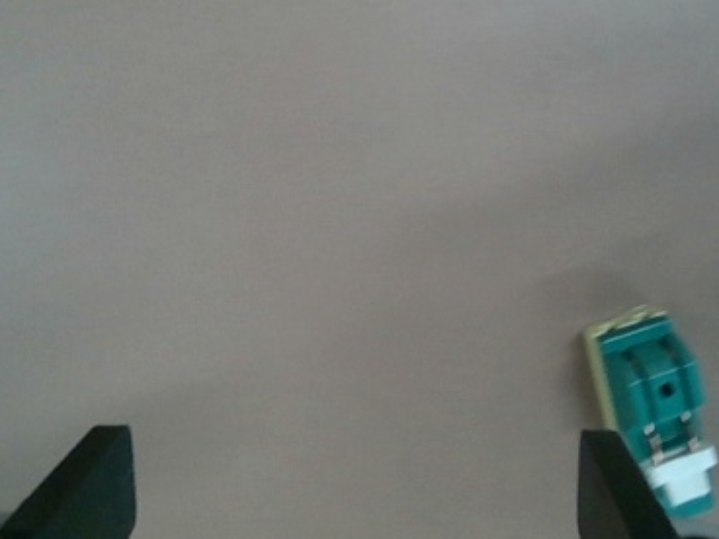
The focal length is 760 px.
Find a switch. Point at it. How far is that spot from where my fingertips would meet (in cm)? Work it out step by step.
Where the fingertips would meet: pixel (355, 472), depth ~ 16.4 cm
Switch: pixel (655, 409), depth ~ 41.0 cm
Ahead = object depth - fingertip depth = 41.0 - 16.4 = 24.6 cm
Right of the fingertips ~ 14.8 cm
Down from the fingertips ~ 5.9 cm
Straight-line distance = sqrt(ahead**2 + right**2 + down**2) = sqrt(24.6**2 + 14.8**2 + 5.9**2) = 29.3 cm
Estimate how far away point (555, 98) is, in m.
0.437
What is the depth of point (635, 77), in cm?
44.4
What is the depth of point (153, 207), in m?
0.405
